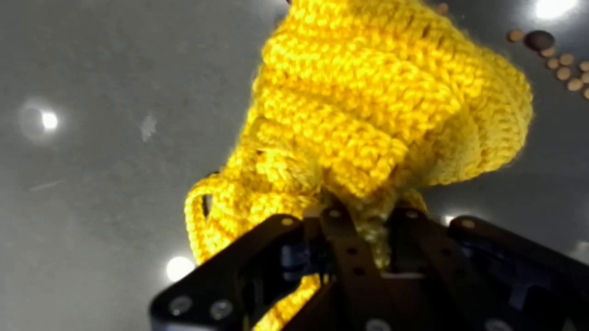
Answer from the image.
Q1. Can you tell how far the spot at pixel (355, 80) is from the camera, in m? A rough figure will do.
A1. about 0.14 m

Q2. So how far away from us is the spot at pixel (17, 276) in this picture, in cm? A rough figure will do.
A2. about 26 cm

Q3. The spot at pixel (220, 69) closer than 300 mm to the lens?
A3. yes

